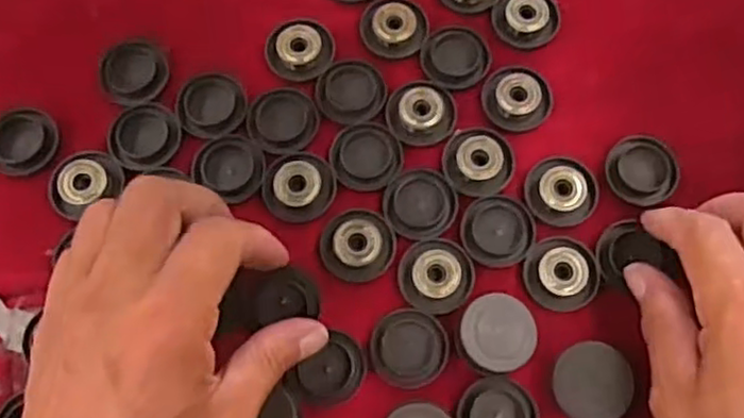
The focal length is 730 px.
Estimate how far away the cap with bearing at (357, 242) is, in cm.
32.6
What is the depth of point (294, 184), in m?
0.332
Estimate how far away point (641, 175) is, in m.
0.338
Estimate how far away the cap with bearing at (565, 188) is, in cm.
33.5
